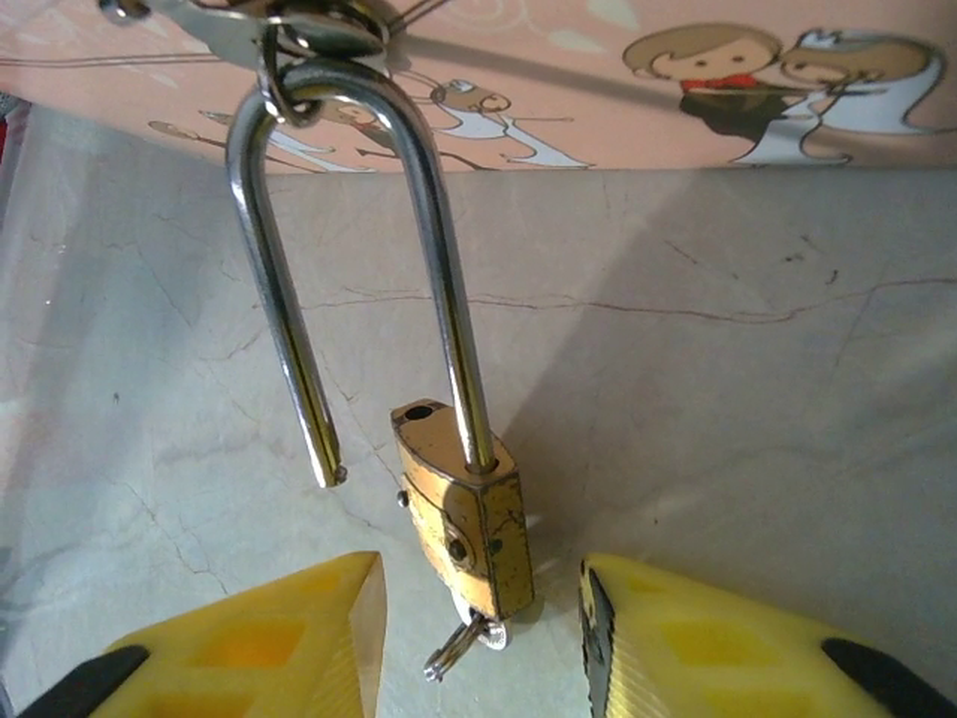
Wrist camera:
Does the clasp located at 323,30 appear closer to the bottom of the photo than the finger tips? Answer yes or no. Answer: no
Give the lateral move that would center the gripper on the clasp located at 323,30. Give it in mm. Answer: 17 millimetres left
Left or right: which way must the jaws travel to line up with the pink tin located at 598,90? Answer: right
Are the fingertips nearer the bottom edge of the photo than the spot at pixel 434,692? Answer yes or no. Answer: no
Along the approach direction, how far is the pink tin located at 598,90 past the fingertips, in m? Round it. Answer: 0.01 metres
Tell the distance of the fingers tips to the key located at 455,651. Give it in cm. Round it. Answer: 2 centimetres
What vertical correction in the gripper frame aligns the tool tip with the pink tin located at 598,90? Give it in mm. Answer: 71 millimetres up
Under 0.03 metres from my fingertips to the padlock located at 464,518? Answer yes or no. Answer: yes
